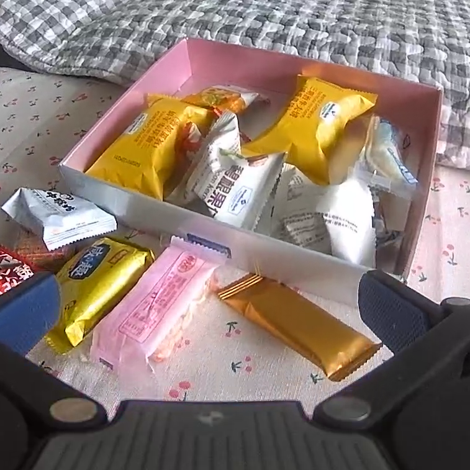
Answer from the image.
1. Compute the depth of the pink box in camera coordinates.
a: 30.4 inches
b: 18.5 inches
c: 81.7 inches
d: 49.8 inches
b: 18.5 inches
2. Where along the depth axis is the gold snack bar at column 269, row 304, counting from the camera?
a: 5.4 inches
b: 21.4 inches
c: 10.7 inches
c: 10.7 inches
3. How wide is the long pink wafer pack from the gripper's point of view?
a: 1.5 inches
b: 2.2 inches
a: 1.5 inches
4. How far does the long pink wafer pack lie from the point of view of this shot?
a: 9.5 inches
b: 6.0 inches
a: 9.5 inches
